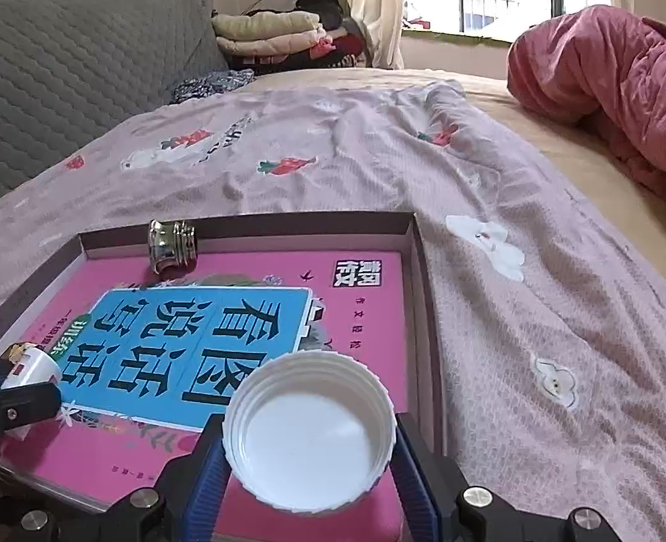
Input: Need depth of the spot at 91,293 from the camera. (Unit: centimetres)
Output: about 26.8 centimeters
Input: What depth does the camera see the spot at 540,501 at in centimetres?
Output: about 11.7 centimeters
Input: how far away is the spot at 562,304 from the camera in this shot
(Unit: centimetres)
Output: about 23.4 centimeters
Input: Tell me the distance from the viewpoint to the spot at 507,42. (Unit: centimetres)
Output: about 225.9 centimeters
